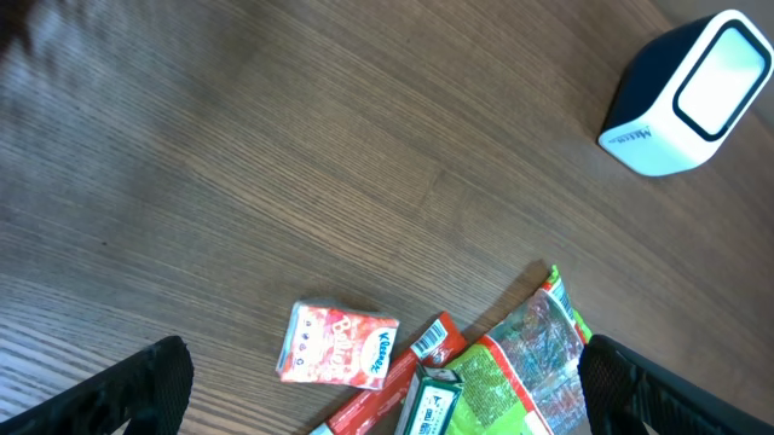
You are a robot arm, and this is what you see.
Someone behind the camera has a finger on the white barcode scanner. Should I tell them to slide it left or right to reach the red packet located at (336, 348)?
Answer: left
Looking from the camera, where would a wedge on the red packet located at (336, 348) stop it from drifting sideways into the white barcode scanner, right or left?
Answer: right
